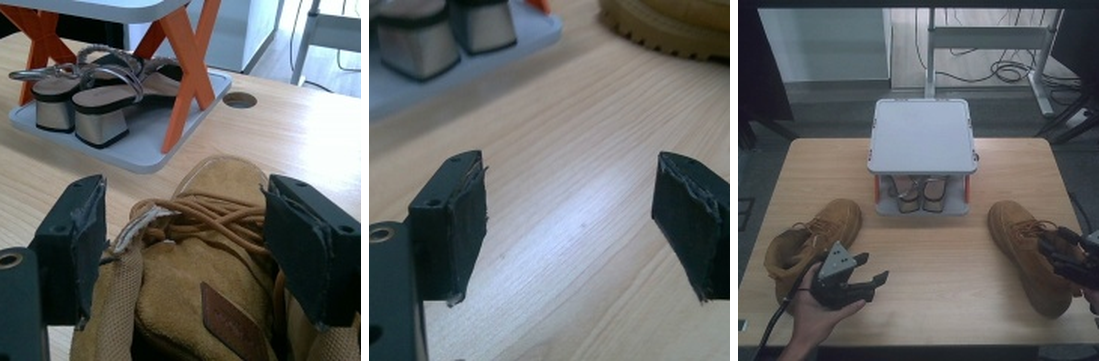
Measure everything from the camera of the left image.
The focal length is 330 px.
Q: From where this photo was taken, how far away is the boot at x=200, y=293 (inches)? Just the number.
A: 5.9
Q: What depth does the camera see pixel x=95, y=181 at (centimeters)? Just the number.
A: 9.5
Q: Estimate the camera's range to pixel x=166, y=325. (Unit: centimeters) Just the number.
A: 11.9
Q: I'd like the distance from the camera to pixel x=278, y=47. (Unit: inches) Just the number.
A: 88.2
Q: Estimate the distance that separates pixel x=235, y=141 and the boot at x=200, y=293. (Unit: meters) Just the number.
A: 0.285
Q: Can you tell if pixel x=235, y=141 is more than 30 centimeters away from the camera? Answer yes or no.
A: Yes
